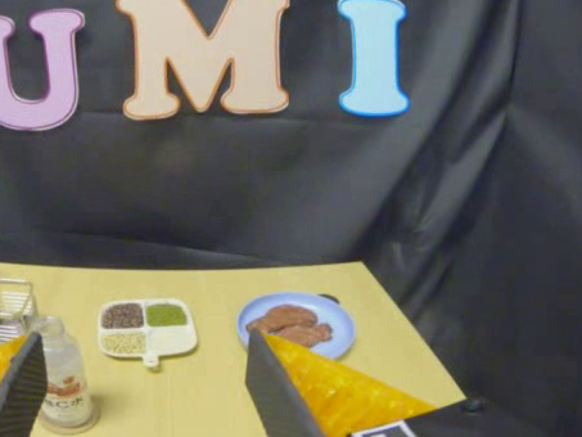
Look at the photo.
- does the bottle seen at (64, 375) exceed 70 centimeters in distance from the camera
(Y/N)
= N
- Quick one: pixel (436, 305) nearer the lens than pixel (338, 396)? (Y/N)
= N
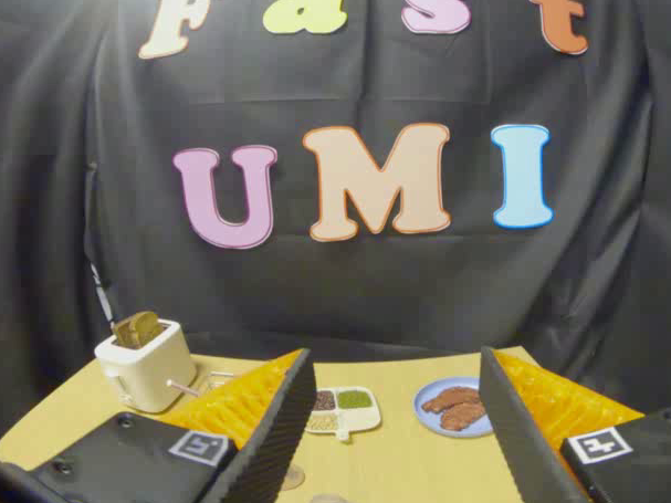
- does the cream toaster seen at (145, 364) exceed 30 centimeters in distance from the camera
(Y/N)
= Y
